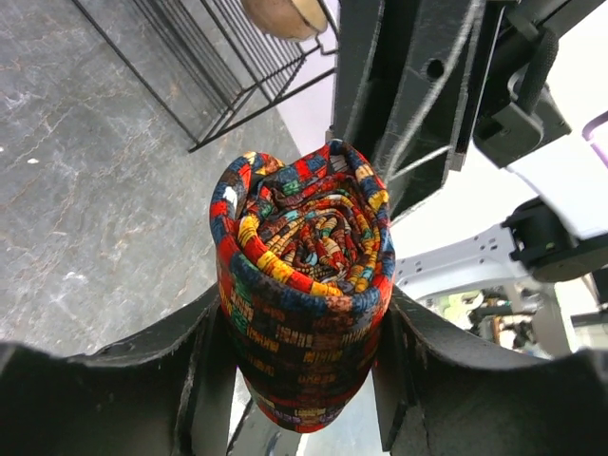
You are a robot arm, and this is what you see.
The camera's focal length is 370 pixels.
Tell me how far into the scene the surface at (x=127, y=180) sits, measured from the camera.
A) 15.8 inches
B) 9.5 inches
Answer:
A
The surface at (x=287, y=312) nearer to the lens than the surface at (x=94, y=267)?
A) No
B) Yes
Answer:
B
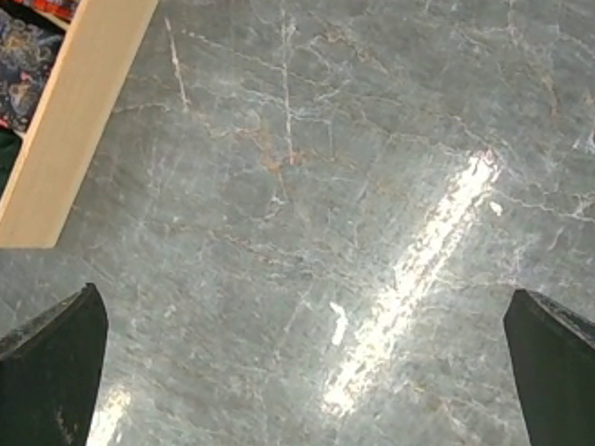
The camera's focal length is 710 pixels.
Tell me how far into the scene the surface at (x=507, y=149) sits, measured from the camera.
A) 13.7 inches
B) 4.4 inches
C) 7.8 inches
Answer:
A
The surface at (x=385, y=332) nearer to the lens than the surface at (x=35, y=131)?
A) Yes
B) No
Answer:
A
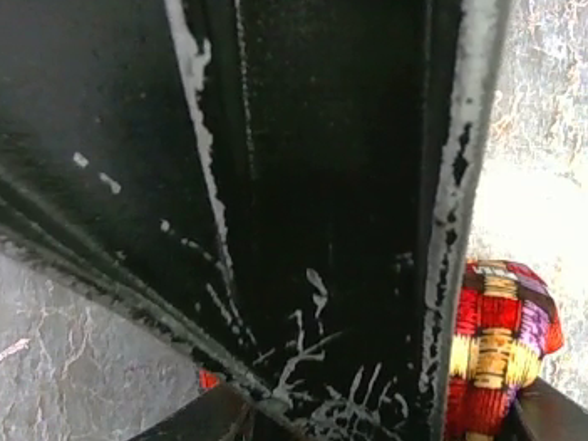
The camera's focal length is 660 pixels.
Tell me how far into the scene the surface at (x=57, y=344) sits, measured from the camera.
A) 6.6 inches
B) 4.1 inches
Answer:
A
